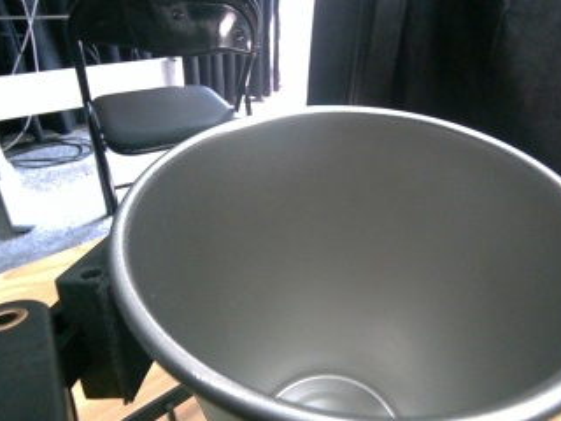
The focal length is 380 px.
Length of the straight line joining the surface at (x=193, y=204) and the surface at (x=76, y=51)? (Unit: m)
0.91 metres

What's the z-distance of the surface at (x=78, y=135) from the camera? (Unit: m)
1.89 metres

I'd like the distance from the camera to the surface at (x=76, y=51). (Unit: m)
0.83 metres

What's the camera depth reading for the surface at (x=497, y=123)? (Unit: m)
1.23 metres

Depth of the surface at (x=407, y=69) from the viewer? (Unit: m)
1.42 metres

